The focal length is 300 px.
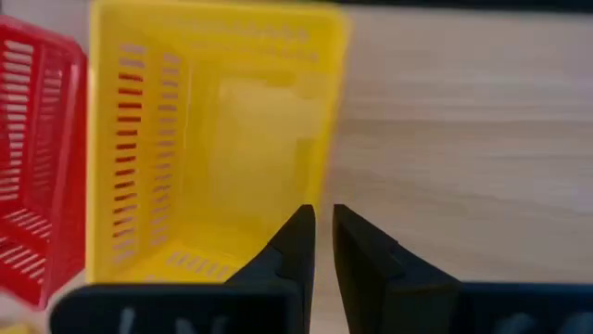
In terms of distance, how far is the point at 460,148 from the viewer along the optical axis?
15.2 centimetres

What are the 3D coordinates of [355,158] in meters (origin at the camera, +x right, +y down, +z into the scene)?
(0.034, -0.004, 0.170)

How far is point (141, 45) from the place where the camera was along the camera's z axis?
5.94 inches

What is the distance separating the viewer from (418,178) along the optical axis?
0.16 metres

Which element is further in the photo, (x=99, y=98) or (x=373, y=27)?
(x=373, y=27)

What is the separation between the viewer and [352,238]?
7.9cm

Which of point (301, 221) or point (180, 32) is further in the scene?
point (180, 32)

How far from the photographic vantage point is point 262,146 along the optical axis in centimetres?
17.6

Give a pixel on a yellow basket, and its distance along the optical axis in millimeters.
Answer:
[214, 139], 183 millimeters

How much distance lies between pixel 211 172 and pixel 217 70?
0.06 m

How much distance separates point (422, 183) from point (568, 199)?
0.211ft

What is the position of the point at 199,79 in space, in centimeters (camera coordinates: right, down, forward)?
(-5.7, -5.2, 18.0)

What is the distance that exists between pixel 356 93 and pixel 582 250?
131 millimetres

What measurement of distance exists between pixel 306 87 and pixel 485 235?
12.1cm

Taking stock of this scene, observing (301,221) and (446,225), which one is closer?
(301,221)

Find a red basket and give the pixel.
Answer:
(28,158)

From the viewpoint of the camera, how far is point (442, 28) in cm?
15.0

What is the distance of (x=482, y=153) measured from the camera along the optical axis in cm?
14.9

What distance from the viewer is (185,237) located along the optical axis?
0.647 ft
